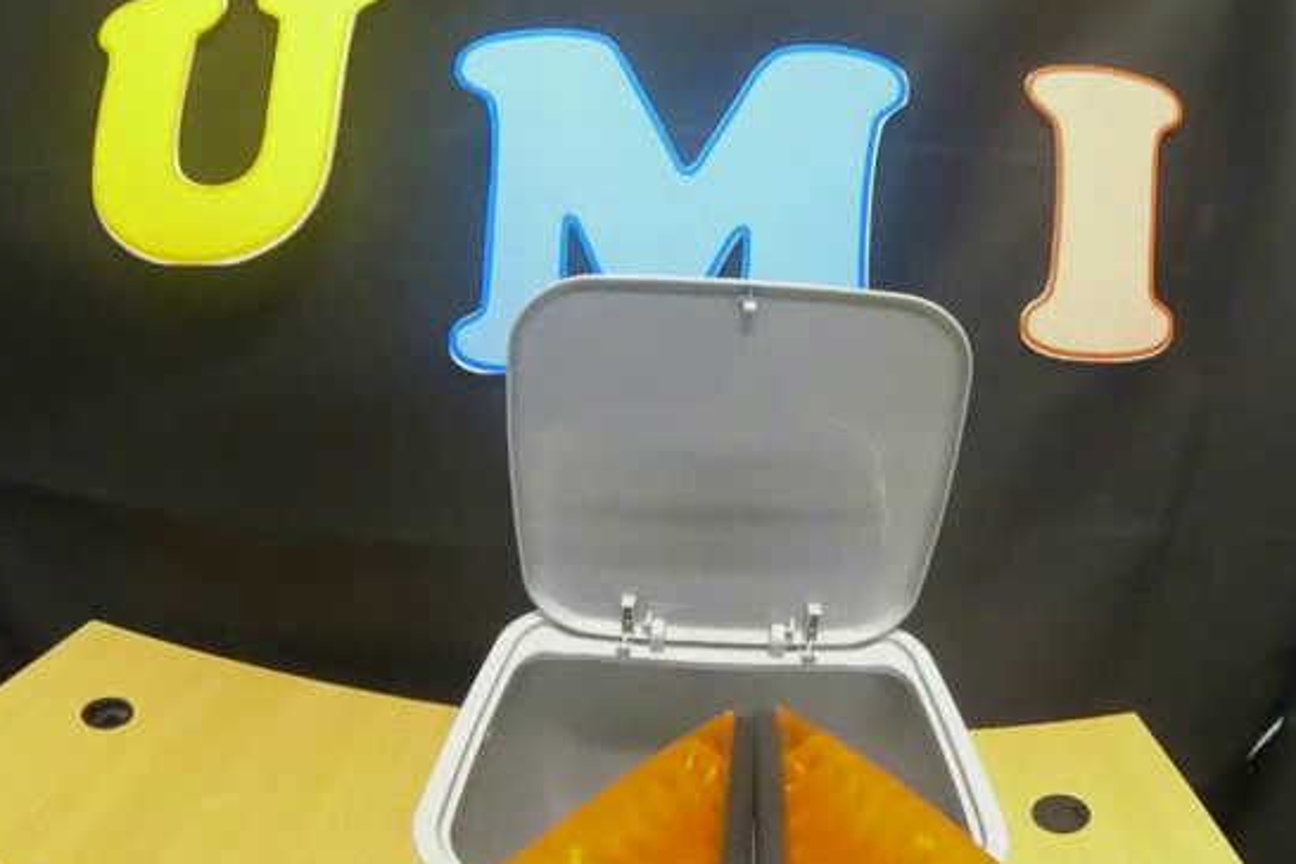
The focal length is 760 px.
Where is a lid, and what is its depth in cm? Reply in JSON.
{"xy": [734, 407], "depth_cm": 31.8}
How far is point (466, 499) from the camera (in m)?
0.571
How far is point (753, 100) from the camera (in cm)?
53.0
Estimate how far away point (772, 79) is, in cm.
52.8
